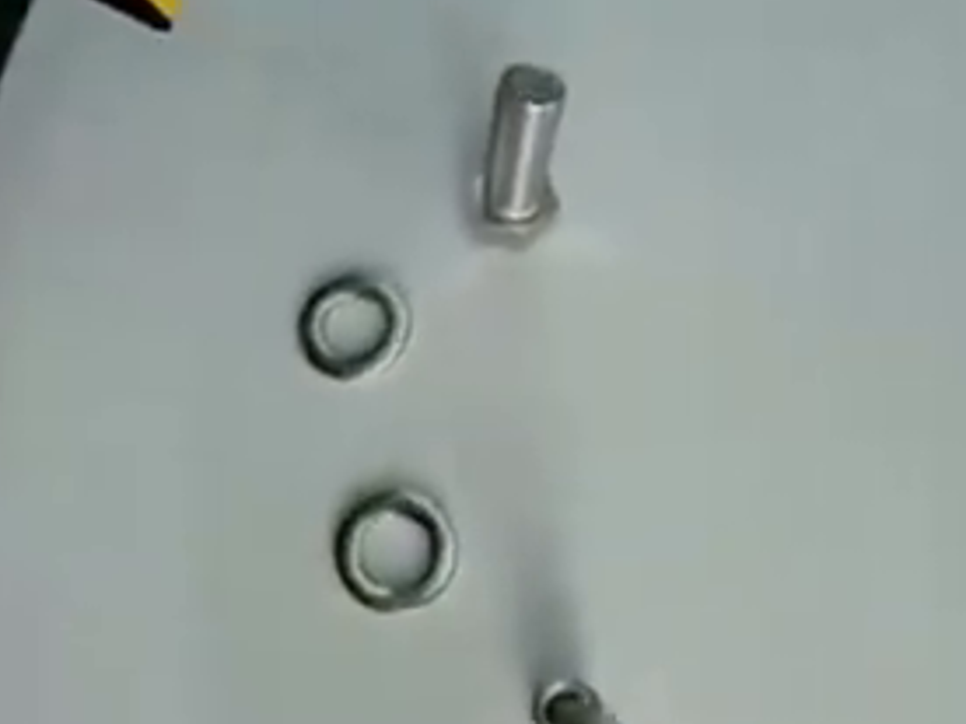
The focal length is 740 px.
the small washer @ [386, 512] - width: 3.5 centimetres
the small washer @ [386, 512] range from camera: 21.1 centimetres
